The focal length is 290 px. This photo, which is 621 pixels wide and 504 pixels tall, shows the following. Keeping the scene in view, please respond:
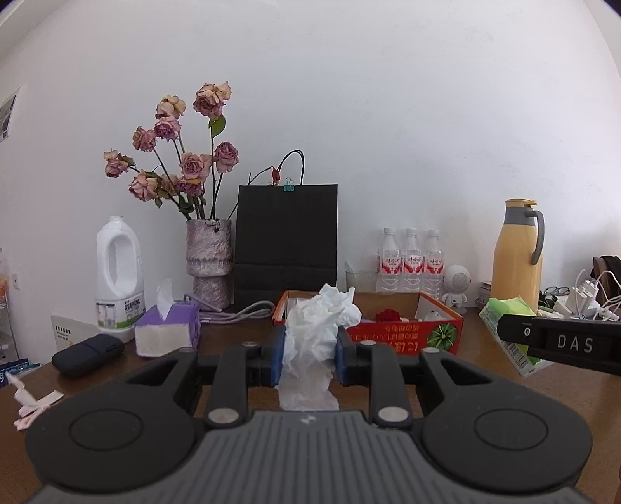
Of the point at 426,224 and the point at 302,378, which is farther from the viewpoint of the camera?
the point at 426,224

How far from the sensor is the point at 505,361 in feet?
1.301

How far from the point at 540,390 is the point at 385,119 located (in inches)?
29.86

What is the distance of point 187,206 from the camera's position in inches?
27.09

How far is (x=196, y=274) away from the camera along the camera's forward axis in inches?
27.49

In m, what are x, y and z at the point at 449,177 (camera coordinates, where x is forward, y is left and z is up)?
(0.748, -0.407, 0.238)

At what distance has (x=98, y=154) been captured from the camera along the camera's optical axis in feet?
2.654

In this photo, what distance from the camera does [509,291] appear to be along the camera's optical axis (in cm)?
57.0

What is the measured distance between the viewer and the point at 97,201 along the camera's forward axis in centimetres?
82.4

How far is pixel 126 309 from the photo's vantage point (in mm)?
453

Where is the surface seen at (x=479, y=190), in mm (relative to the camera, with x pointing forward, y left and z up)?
(744, -508, 207)

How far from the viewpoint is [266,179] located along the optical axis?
736 millimetres

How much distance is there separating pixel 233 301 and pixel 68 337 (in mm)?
881

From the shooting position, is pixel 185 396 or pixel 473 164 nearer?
pixel 185 396

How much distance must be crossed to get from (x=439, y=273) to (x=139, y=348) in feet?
2.338

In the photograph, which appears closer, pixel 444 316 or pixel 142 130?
pixel 444 316

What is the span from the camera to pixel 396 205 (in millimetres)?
767

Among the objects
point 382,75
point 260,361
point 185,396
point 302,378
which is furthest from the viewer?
point 382,75

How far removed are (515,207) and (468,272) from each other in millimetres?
231

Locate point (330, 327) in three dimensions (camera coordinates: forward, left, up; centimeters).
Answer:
(12.9, -1.0, -3.1)

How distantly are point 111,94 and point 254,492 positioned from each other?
1257 millimetres

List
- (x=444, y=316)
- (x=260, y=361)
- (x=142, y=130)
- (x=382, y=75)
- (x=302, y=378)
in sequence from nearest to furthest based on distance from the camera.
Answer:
(x=260, y=361) → (x=302, y=378) → (x=444, y=316) → (x=142, y=130) → (x=382, y=75)

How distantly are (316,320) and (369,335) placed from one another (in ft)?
1.101
